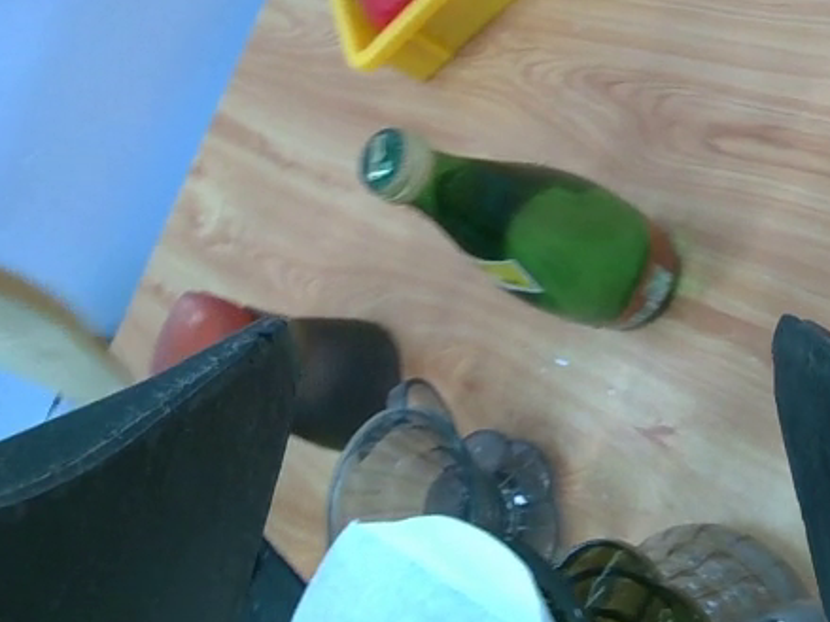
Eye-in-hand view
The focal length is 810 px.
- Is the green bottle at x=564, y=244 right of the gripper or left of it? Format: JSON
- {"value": "right"}
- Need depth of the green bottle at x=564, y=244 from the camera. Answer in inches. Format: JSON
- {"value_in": 14.1}
